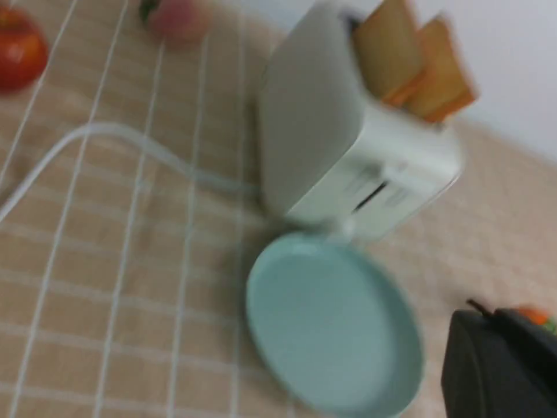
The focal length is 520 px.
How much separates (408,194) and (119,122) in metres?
0.258

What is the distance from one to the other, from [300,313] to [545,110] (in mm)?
640

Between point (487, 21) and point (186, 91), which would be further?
point (487, 21)

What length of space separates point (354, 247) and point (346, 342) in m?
0.091

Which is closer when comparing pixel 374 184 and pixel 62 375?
pixel 62 375

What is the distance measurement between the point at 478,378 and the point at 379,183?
13.48 inches

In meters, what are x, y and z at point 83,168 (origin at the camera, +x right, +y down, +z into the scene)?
(-0.154, -0.032, 0.417)

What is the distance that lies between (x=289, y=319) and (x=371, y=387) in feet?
0.303

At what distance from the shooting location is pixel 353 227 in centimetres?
48.3

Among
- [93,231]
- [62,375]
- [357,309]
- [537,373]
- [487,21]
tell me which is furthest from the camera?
[487,21]

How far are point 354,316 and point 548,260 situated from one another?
1.426 feet

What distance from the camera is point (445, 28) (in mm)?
465

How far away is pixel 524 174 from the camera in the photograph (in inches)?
35.42

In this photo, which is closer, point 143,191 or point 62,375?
point 62,375

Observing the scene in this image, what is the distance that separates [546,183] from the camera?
0.937 metres

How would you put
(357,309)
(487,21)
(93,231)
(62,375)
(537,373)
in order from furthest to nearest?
1. (487,21)
2. (357,309)
3. (93,231)
4. (62,375)
5. (537,373)

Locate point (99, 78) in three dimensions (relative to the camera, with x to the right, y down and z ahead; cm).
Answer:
(-16.2, -11.8, 47.8)

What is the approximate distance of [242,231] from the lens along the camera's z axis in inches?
18.70

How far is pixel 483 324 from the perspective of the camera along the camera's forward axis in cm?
10.6

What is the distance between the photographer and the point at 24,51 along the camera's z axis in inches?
15.02

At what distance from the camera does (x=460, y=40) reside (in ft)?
2.506

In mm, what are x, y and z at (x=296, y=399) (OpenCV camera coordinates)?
(14, 149, 409)

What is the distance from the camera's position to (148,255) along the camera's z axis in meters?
0.409
